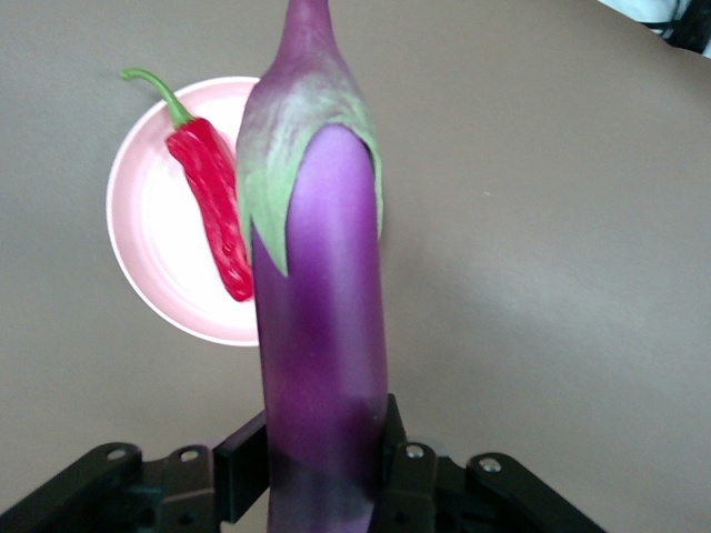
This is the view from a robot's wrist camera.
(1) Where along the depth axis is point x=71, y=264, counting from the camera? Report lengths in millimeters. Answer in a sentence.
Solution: The distance between the lens and point x=71, y=264 is 336 millimeters.
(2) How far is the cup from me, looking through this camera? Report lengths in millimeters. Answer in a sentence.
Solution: I can't see the cup here.
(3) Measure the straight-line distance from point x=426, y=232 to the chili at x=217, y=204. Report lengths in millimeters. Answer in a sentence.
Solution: The actual distance between point x=426, y=232 and the chili at x=217, y=204 is close to 168 millimeters.
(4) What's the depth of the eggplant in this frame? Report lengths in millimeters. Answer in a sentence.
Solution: The image puts the eggplant at a depth of 106 millimeters.
